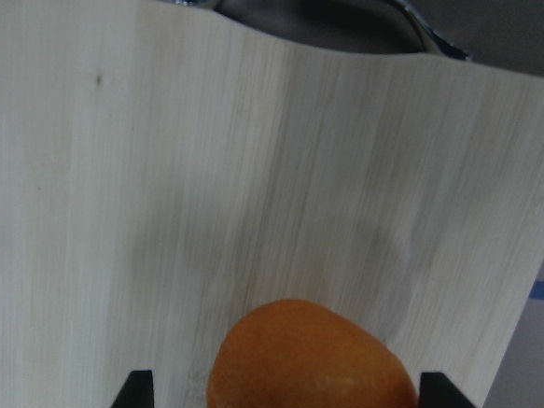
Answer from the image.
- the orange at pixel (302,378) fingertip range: 0.9 inches
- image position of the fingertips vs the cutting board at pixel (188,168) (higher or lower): Lower
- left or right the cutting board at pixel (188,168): Left
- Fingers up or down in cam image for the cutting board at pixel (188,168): Up
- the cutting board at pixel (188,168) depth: 6.7 inches
